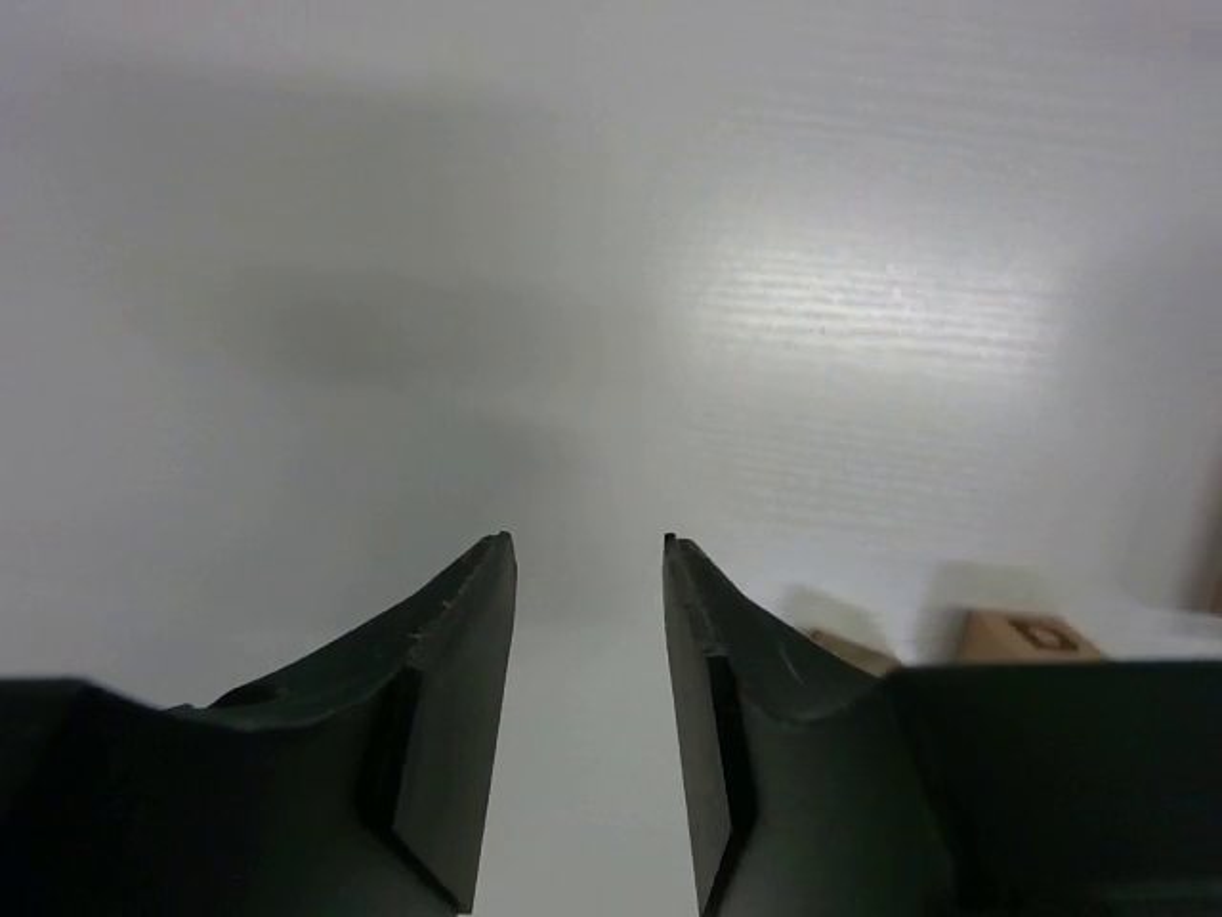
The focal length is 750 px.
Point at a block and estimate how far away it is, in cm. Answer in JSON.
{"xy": [995, 635], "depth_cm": 21.3}
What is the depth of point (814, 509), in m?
0.214
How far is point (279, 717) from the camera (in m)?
0.062
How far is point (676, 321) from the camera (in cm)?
20.1
